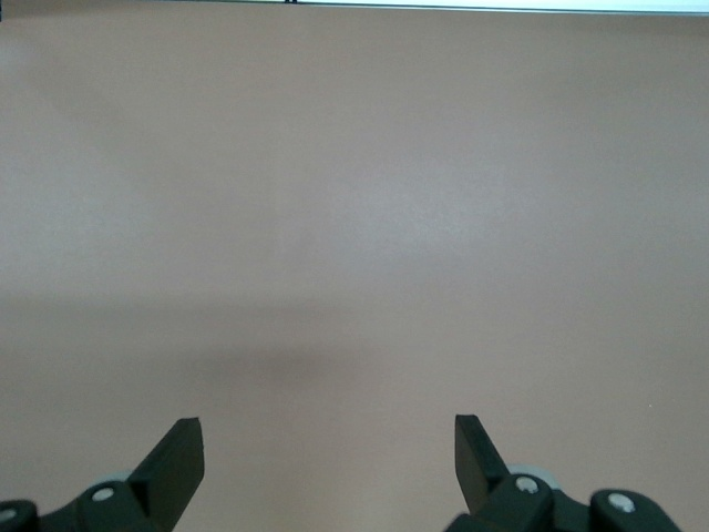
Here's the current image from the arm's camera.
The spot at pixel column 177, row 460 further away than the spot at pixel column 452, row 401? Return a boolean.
false

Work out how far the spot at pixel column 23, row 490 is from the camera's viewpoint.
Roughly 65cm from the viewpoint.

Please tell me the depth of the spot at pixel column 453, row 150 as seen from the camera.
62cm, roughly.

